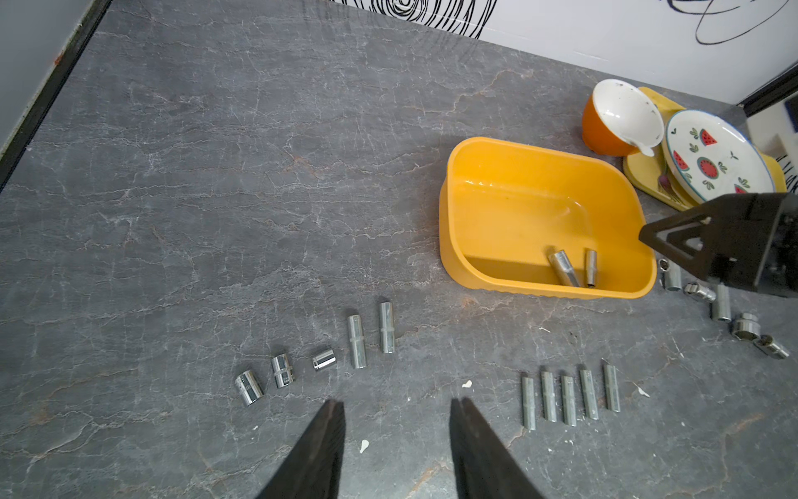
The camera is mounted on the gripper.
<question>How far does the arm still need to advance before the fingertips are even with the thicker socket at (x=563, y=268)? Report lengths in cm. Leave out the unit.</question>
<answer>23.7</answer>
<question>am i left of the thicker socket at (x=563, y=268)
Answer yes or no.</question>
<answer>yes</answer>
<question>what sideways move puts the gripper in line with the thin socket at (x=590, y=268)? Report lengths in cm. Leave out the unit. Count right as positive.</question>
<answer>+25.1</answer>
<question>How much approach distance remains between the fingertips and the thin socket at (x=590, y=268)? Report lengths in cm. Leave out the unit.</question>
<answer>25.0</answer>
